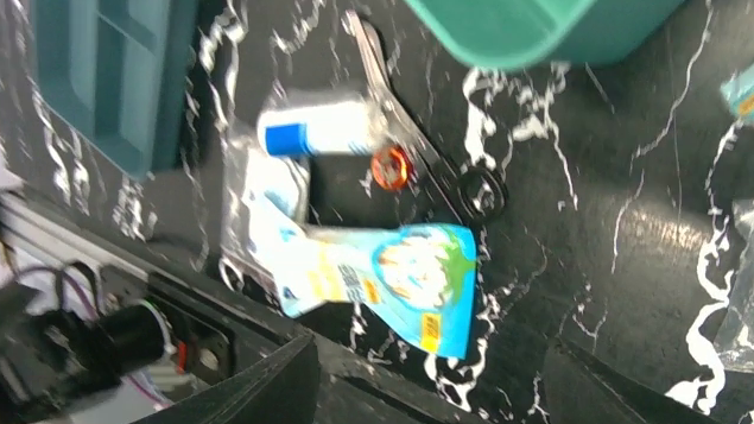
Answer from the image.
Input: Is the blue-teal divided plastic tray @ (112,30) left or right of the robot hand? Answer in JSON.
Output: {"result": "left"}
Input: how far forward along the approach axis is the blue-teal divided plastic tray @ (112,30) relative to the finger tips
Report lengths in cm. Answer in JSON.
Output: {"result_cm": 31.9}
